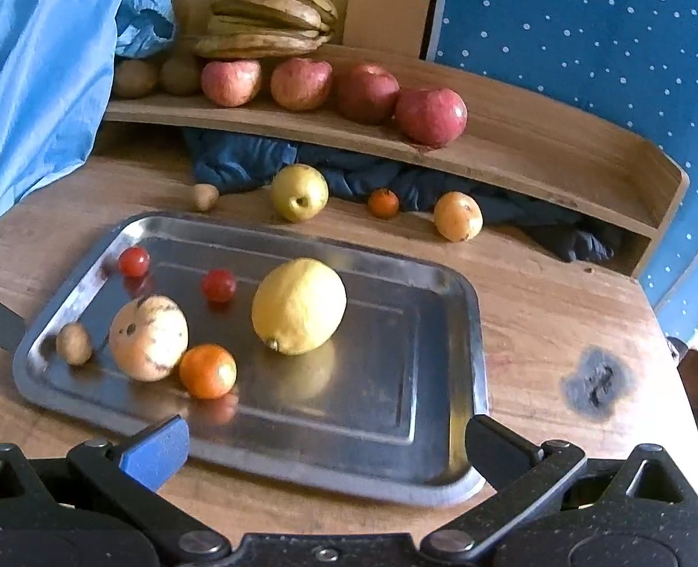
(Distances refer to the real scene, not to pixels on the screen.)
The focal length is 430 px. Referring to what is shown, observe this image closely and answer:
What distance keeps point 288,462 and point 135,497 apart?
0.507 ft

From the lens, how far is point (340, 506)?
20.2 cm

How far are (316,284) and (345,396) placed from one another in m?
0.071

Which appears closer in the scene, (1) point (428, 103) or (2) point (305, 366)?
(2) point (305, 366)

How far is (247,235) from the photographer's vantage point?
0.346 metres

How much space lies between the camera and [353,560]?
0.165ft

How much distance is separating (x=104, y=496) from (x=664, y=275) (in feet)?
2.115

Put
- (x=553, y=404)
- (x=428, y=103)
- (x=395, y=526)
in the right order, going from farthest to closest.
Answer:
1. (x=428, y=103)
2. (x=553, y=404)
3. (x=395, y=526)

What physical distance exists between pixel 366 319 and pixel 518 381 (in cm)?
12.0

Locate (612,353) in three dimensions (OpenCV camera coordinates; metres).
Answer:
(0.231, 0.057, 0.320)

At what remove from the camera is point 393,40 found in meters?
0.429

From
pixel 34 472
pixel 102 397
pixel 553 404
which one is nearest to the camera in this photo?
pixel 34 472

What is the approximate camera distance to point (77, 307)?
0.268 meters

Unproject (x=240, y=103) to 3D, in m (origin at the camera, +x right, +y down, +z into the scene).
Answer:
(-0.113, -0.194, 0.419)

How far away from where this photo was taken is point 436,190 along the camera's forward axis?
16.46 inches

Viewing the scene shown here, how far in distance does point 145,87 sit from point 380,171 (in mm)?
294

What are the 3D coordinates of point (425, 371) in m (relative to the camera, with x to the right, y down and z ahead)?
(0.052, 0.058, 0.280)

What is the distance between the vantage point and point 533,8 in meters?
0.363

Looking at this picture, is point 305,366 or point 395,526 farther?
point 305,366

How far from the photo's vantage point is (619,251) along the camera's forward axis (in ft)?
1.374

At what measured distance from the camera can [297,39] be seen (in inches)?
15.11

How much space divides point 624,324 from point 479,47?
328 millimetres

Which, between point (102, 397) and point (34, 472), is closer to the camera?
point (34, 472)
